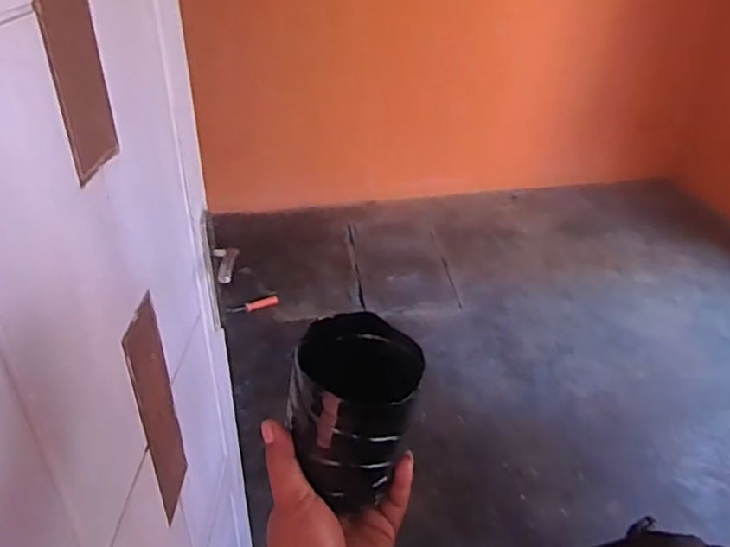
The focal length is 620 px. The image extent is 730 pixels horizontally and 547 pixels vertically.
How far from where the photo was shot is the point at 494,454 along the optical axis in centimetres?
187.0

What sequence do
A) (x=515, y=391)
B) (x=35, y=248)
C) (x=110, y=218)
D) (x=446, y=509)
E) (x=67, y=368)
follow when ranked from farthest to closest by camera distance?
(x=515, y=391), (x=446, y=509), (x=110, y=218), (x=67, y=368), (x=35, y=248)

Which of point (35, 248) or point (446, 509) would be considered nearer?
point (35, 248)

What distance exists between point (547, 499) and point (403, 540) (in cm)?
41.9

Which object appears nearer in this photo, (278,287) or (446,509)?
(446,509)

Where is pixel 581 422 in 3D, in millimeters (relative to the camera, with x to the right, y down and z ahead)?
(695, 477, 1986)

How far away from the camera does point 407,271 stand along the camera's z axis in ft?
8.73

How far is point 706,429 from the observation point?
194.0cm

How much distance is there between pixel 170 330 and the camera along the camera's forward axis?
91.0 centimetres

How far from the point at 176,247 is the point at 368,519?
1.997ft

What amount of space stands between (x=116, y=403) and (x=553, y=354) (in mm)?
1803

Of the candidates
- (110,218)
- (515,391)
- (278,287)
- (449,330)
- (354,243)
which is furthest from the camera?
(354,243)

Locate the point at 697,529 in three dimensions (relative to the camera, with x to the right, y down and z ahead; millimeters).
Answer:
(889, 684, 1656)

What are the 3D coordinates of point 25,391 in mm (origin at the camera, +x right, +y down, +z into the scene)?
(-286, 100, 522)

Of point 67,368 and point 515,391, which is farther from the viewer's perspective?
point 515,391

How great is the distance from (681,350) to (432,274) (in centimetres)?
98.3

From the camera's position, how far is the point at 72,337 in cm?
61.1

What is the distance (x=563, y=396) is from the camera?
206.8cm

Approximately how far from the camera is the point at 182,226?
96.4 centimetres

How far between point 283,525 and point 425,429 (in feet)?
5.25

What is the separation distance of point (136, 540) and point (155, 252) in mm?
369

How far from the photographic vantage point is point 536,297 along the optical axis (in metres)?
2.54

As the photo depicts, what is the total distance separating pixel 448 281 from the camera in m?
2.62
